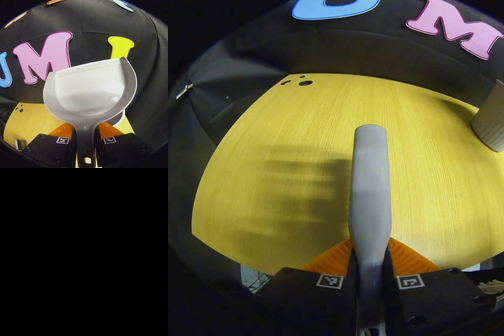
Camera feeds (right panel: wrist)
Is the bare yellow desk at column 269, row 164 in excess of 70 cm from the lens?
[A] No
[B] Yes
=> [A]
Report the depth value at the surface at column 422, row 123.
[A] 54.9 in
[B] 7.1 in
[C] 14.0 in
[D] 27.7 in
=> [C]
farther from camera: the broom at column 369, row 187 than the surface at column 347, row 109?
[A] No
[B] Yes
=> [A]
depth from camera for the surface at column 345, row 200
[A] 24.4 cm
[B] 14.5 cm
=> [A]
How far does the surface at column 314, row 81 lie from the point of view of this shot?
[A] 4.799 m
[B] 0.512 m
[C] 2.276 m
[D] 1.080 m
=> [B]
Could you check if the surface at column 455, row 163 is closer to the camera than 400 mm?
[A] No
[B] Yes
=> [B]
